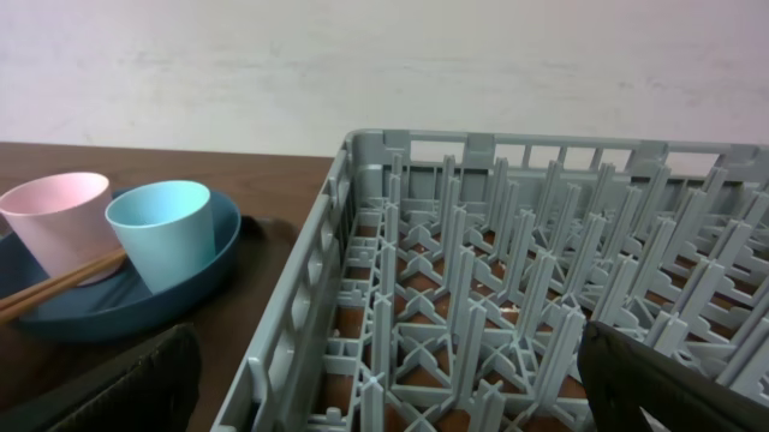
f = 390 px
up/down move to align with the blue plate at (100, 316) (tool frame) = down by 10.2 cm
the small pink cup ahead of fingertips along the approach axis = 20.6 cm
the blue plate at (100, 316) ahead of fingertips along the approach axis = 13.8 cm
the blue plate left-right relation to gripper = left
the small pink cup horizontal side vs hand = left
